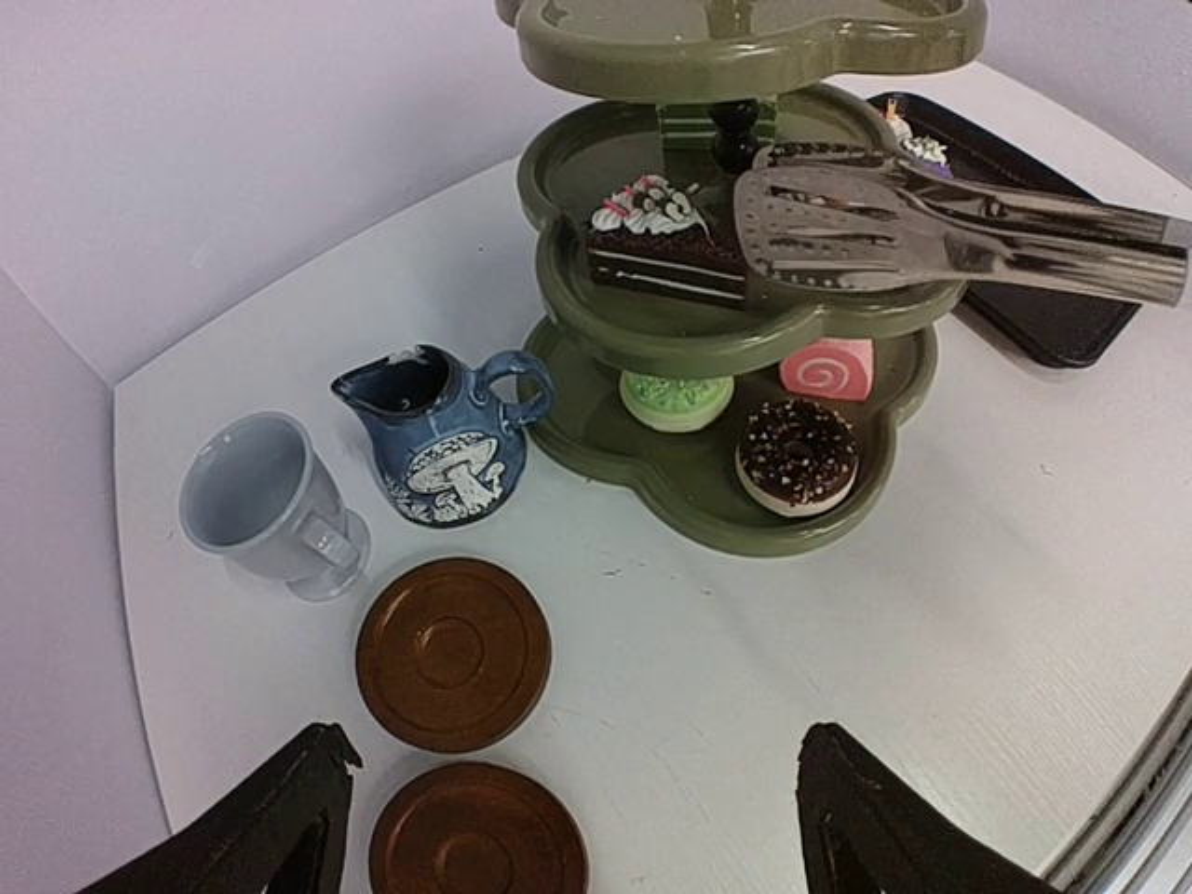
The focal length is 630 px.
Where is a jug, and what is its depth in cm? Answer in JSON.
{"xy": [438, 438], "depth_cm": 32.8}
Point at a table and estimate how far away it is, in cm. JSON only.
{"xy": [969, 615], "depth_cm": 28.9}
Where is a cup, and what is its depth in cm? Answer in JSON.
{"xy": [252, 494], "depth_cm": 33.3}
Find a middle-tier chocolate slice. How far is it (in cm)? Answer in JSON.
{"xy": [652, 239], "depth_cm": 24.8}
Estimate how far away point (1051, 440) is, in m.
0.334
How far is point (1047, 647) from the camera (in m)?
0.268
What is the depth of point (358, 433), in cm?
42.9
